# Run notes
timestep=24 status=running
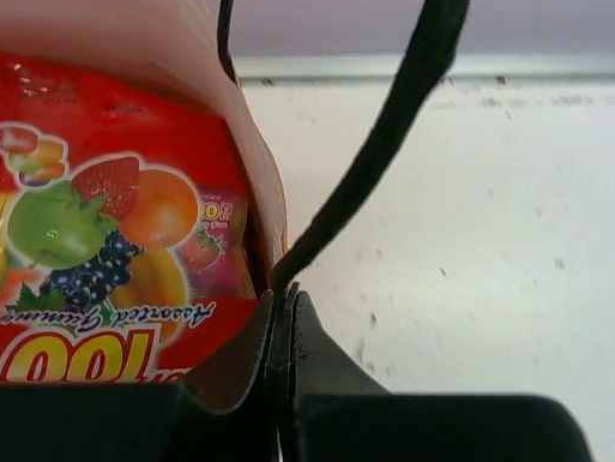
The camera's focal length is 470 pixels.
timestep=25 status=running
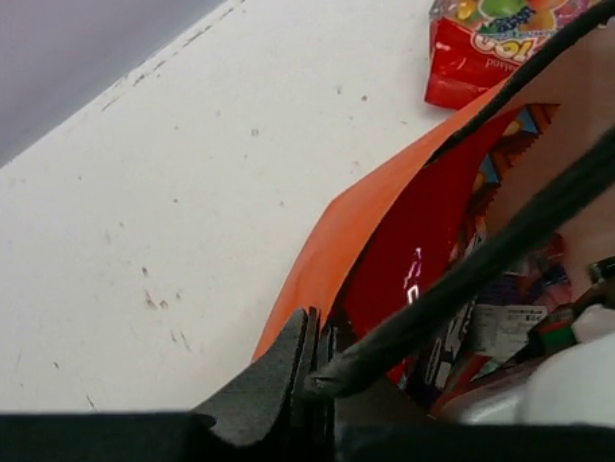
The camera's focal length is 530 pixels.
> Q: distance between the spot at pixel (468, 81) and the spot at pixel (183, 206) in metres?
Approximately 0.276 m
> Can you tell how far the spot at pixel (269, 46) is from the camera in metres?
Approximately 0.552 m
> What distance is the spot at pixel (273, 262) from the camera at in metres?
Approximately 0.451 m
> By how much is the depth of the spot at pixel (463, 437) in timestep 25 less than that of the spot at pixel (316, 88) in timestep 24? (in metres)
0.388 m
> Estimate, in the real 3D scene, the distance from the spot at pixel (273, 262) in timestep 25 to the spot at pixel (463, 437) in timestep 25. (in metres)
Approximately 0.420 m
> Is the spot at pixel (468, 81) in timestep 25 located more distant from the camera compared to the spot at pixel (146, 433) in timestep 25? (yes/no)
Yes
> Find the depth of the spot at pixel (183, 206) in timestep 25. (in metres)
Approximately 0.494 m
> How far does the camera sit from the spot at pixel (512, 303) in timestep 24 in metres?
Approximately 0.383 m
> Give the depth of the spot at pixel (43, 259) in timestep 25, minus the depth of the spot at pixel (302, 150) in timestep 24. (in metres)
0.095 m
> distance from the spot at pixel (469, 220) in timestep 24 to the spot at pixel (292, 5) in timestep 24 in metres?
Approximately 0.231 m
